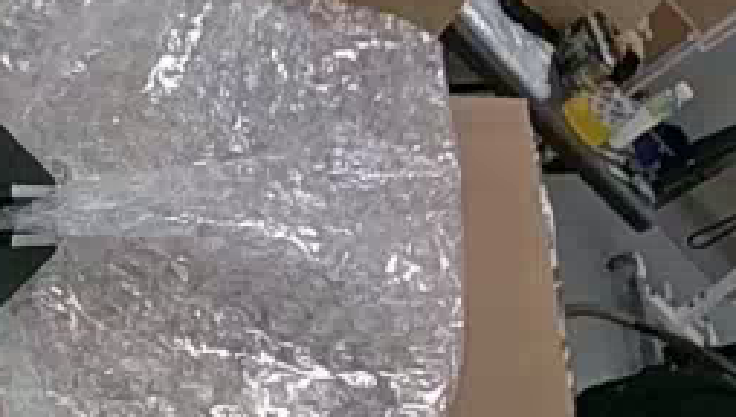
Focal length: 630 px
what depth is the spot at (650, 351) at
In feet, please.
9.9 feet
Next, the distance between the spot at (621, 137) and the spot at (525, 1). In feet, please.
1.6 feet
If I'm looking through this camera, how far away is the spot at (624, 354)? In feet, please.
9.3 feet
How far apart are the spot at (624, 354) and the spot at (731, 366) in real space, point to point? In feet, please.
5.4 feet
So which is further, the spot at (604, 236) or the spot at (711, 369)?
The spot at (604, 236)
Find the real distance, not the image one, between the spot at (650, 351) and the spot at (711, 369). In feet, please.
6.2 feet
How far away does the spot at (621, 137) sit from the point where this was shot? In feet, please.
4.5 feet
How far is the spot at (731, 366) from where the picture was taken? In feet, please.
4.2 feet
